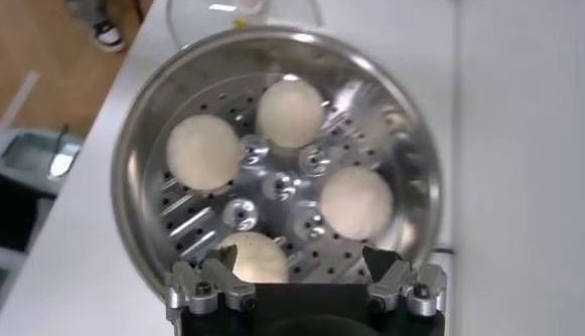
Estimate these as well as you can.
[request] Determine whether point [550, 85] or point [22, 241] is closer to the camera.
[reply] point [550, 85]
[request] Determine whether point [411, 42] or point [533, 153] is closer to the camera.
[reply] point [533, 153]
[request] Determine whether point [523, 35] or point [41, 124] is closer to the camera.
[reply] point [523, 35]
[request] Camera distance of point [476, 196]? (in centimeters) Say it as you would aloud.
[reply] fifty-two centimetres
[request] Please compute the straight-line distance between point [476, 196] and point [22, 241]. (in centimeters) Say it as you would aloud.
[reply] one hundred eight centimetres
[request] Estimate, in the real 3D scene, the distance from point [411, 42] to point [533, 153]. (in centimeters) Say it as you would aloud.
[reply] thirty-four centimetres
